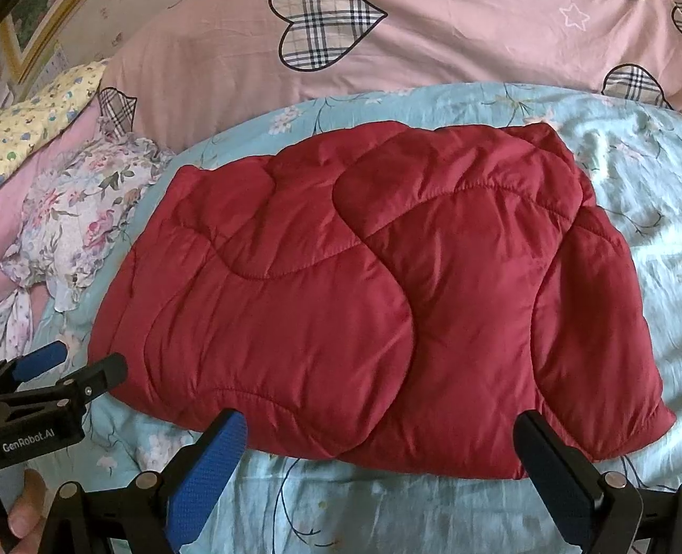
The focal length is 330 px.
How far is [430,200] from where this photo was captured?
206 millimetres

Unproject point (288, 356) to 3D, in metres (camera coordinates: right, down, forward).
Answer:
(-0.029, 0.042, 0.172)

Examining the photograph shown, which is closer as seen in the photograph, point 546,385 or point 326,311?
point 546,385

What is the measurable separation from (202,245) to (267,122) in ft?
1.31

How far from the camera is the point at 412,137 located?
26.5cm

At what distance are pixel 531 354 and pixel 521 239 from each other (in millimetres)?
71

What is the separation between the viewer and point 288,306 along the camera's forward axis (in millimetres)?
188

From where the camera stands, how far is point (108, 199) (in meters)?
0.58

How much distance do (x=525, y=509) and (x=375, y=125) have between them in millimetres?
341

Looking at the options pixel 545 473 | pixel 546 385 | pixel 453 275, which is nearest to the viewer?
pixel 545 473

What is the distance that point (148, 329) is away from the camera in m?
0.23

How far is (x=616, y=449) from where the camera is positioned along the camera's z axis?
0.10 metres

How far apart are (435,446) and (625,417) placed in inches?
3.81

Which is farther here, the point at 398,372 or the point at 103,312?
the point at 103,312

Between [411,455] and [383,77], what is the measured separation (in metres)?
0.57

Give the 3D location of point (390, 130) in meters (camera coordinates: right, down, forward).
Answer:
(0.045, -0.144, 0.294)

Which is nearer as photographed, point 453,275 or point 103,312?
point 453,275

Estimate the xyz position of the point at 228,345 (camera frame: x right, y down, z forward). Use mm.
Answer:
(-69, 40, 188)

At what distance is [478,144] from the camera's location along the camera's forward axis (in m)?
0.23

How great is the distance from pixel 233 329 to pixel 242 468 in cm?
12.9

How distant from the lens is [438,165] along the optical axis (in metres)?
0.22

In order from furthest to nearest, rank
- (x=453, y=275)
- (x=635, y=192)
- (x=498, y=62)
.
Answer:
(x=498, y=62) → (x=635, y=192) → (x=453, y=275)

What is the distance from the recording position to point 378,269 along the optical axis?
0.19 metres
